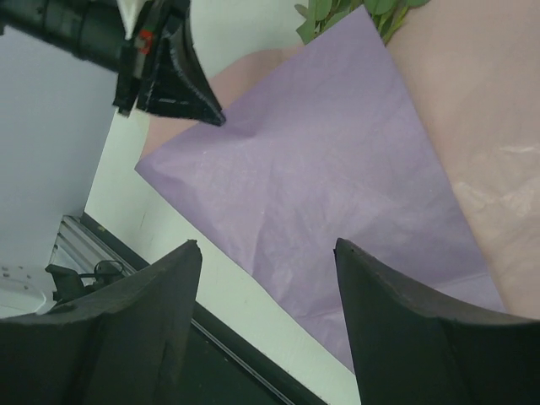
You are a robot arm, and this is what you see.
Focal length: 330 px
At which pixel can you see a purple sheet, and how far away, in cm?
x=321, y=168, 38.9 centimeters
